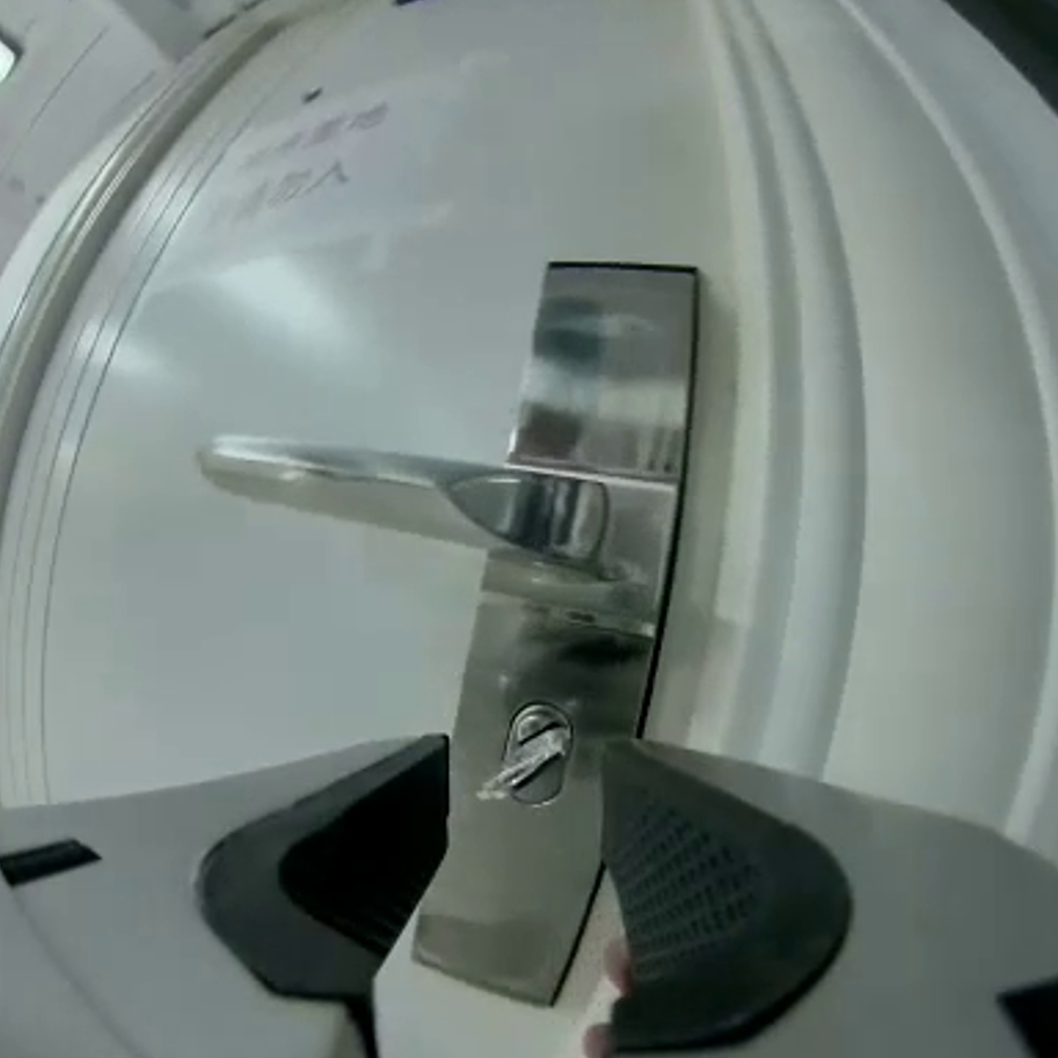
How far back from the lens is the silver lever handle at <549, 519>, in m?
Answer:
0.094 meters
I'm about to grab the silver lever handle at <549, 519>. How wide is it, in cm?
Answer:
2.0 centimeters
